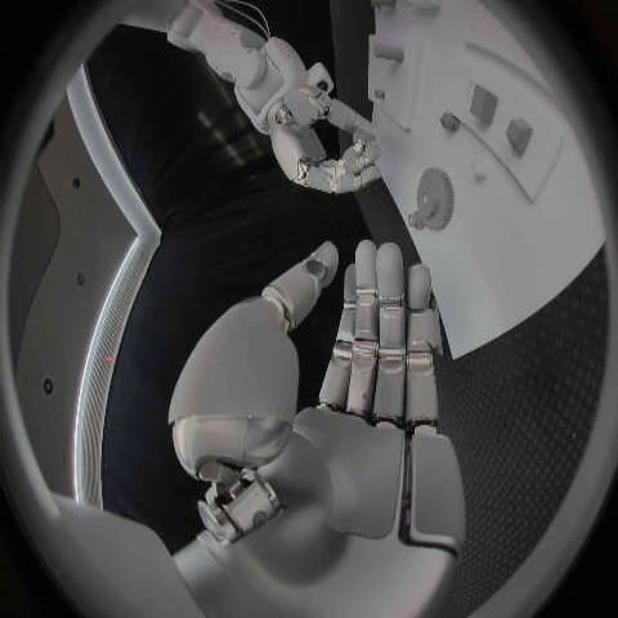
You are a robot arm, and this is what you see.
am i right that the point at (246, 201) is further from camera than the point at (394, 224)
(Y/N)
Y
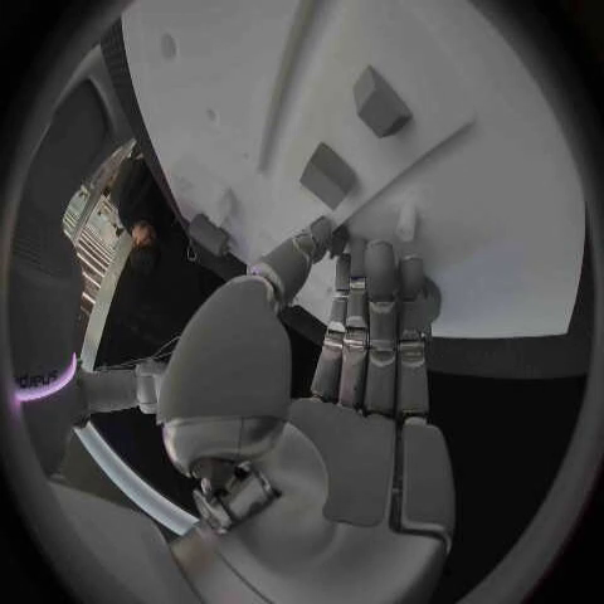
am i right that the point at (399, 204) is further from camera than the point at (228, 214)
(Y/N)
N
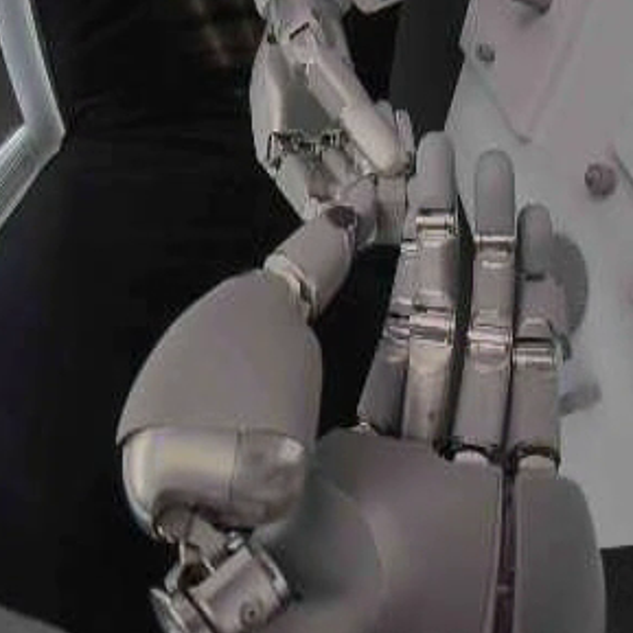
am i right that the point at (539, 196) is further from camera than the point at (193, 55)
(Y/N)
N
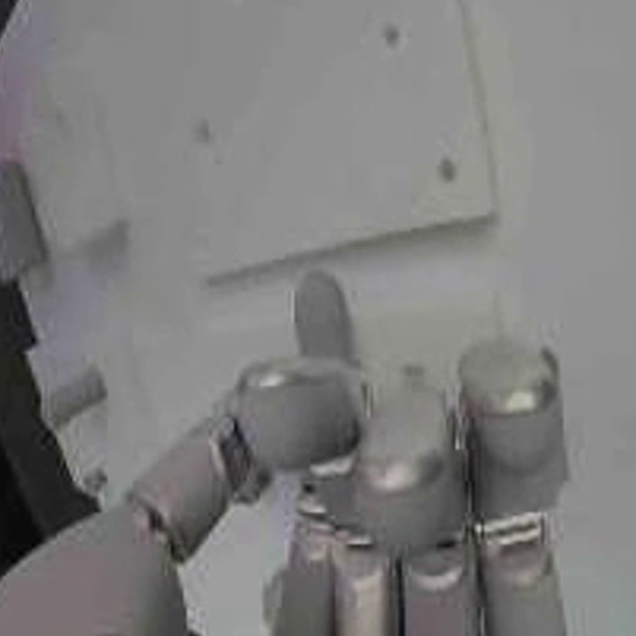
am i right that the point at (150, 340) is further from camera than the point at (507, 232)
(Y/N)
Y
